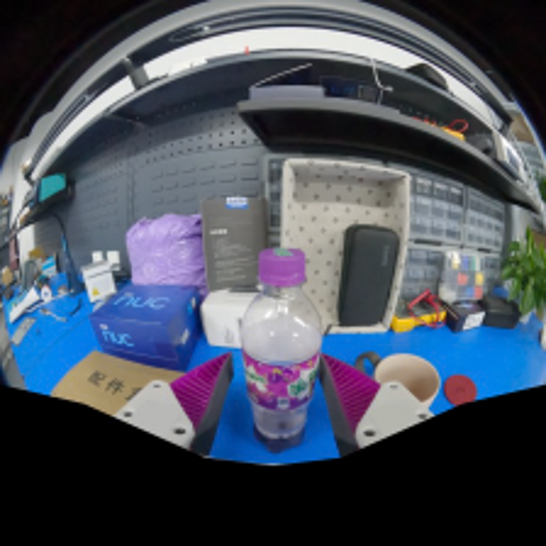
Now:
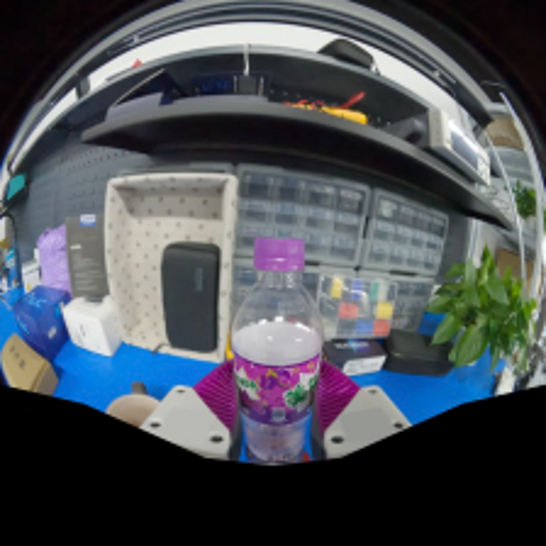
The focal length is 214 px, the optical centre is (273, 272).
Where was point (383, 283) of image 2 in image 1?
[477, 258]
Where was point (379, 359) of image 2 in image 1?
[480, 315]
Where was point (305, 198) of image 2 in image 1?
[431, 192]
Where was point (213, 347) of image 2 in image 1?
[380, 317]
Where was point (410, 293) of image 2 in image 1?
[488, 266]
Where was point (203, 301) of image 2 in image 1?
[385, 274]
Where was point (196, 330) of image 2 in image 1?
[372, 303]
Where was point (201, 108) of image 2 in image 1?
[388, 116]
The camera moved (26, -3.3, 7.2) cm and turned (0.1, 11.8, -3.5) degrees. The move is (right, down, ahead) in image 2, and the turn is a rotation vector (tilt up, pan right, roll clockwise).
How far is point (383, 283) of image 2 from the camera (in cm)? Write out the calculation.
Match in image 1: (477, 258)
Lens distortion: too large to triangulate
Depth by eye ≈ 42.9 cm
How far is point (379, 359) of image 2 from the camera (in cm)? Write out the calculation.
Match in image 1: (480, 315)
Lens distortion: too large to triangulate
Depth by eye ≈ 38.0 cm
